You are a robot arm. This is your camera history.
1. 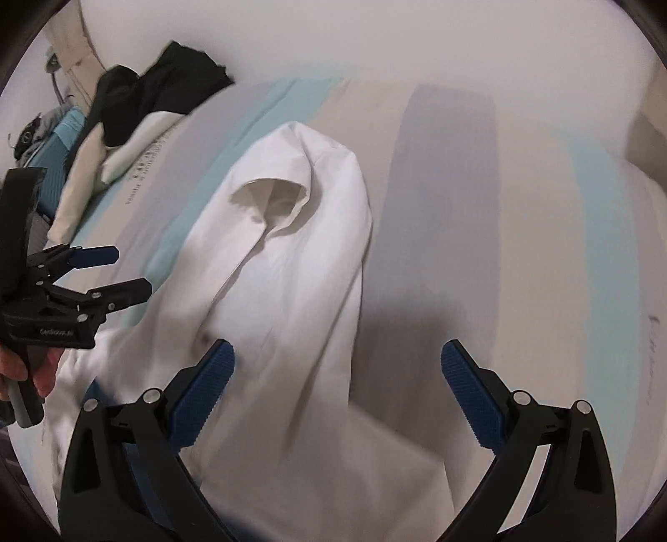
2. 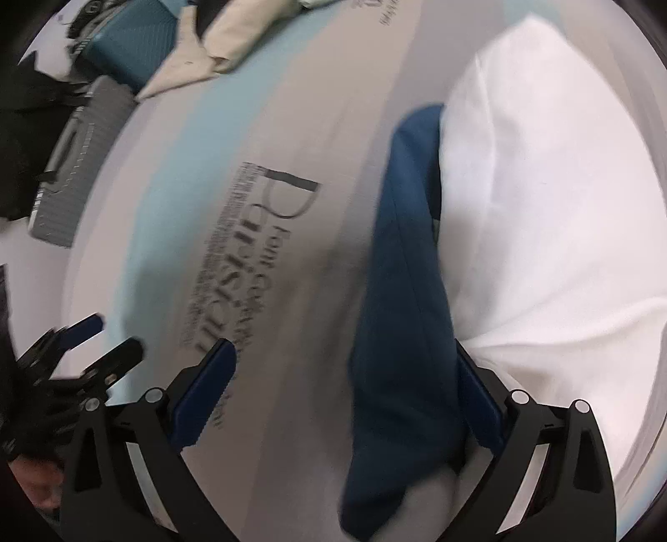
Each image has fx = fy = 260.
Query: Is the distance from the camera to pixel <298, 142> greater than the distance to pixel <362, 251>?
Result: Yes
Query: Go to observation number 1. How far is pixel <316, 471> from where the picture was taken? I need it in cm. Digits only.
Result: 15.3
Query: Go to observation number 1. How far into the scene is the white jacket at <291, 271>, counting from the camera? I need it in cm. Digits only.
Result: 21.6
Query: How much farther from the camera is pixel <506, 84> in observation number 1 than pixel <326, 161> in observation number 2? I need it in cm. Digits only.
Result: 13.0
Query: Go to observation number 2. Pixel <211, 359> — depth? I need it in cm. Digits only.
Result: 9.1
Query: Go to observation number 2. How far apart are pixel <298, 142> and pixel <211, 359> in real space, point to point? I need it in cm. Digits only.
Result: 19.5
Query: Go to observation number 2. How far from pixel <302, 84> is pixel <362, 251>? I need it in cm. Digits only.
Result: 20.2
